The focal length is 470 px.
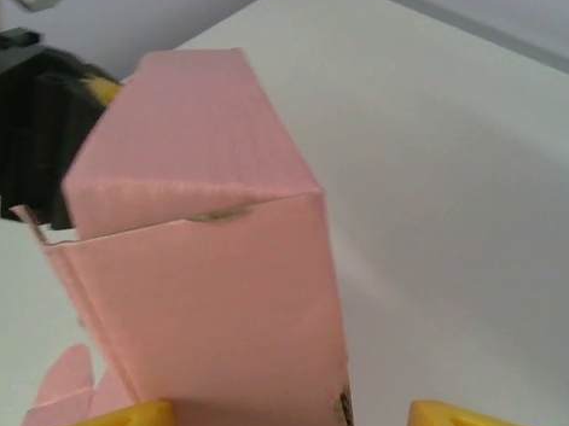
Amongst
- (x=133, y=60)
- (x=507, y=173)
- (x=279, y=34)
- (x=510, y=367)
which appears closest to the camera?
(x=510, y=367)

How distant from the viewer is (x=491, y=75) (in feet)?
1.547

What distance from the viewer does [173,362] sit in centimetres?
8.3

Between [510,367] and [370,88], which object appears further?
[370,88]

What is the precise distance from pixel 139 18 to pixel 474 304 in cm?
59.3

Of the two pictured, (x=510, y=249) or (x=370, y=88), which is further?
(x=370, y=88)

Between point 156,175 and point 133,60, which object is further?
point 133,60

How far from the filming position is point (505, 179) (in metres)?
0.389

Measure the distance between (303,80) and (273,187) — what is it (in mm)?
500

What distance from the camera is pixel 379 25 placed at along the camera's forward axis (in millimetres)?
580

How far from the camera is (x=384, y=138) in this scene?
0.457m

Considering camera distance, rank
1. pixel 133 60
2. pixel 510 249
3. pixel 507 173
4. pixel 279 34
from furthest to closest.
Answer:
pixel 133 60 → pixel 279 34 → pixel 507 173 → pixel 510 249

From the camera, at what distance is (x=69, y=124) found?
0.611ft

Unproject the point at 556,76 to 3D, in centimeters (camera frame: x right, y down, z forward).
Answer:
(25.9, -13.0, 45.0)

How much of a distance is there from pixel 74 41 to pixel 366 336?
0.566 meters

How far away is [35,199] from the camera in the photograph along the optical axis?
0.647ft

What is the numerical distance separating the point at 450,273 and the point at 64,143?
0.898ft

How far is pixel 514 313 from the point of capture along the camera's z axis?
0.317 m

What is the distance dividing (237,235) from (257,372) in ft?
0.093

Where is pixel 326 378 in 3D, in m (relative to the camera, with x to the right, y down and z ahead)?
(0.008, 0.032, 0.088)

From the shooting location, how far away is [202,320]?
0.261 ft

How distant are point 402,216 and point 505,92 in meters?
0.174

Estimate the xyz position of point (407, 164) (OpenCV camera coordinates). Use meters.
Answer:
(0.111, -0.043, 0.427)
